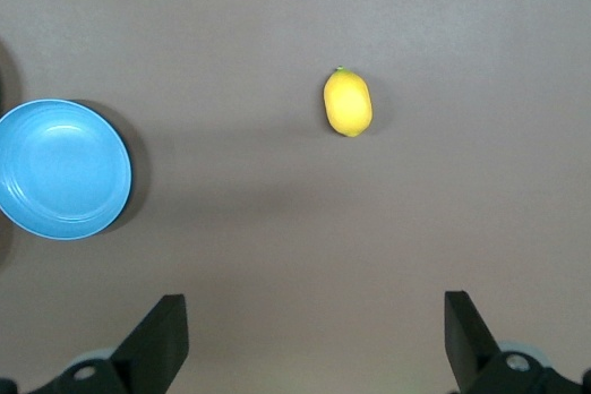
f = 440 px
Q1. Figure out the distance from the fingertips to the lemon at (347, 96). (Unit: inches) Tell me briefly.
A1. The separation between the fingertips and the lemon at (347, 96) measures 16.0 inches.

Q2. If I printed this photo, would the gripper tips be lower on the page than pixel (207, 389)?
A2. No.

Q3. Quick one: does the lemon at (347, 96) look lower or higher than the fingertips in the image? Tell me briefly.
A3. In the image, the lemon at (347, 96) appears higher than the fingertips.

